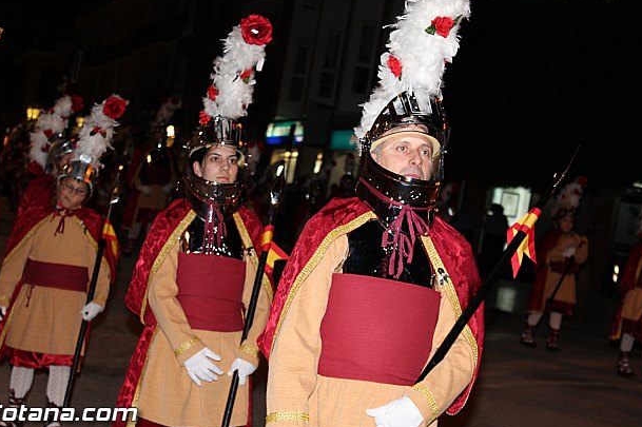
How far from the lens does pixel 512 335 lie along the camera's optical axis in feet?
51.2

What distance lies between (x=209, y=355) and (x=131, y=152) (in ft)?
49.2

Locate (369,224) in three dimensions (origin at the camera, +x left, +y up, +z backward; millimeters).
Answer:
(-200, -44, -4161)

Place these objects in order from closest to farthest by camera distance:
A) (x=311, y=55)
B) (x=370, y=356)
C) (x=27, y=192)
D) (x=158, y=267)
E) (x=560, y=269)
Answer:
(x=370, y=356), (x=158, y=267), (x=27, y=192), (x=560, y=269), (x=311, y=55)

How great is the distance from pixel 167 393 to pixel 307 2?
110ft

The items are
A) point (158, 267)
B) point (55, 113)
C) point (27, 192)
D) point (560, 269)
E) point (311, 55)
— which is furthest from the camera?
point (311, 55)

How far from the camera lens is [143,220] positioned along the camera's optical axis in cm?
1875

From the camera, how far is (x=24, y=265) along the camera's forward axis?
7380mm

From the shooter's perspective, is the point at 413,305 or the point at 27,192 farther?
the point at 27,192

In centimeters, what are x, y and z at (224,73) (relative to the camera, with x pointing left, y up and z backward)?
(63, 91, -655)

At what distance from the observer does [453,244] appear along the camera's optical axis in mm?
4276

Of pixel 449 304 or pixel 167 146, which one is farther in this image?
pixel 167 146

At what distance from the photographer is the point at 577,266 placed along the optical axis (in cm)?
1486

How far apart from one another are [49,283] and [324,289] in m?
3.92

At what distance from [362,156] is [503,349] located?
10138mm

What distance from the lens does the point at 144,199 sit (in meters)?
18.7

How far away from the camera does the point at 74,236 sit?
740 cm

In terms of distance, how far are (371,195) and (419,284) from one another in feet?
1.36

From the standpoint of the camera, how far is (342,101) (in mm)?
35586

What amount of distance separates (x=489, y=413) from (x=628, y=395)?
2858 millimetres

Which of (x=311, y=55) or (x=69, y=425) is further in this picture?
(x=311, y=55)

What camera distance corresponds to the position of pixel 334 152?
112 feet

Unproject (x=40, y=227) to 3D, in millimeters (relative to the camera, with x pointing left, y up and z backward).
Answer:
(2061, -101, -7395)
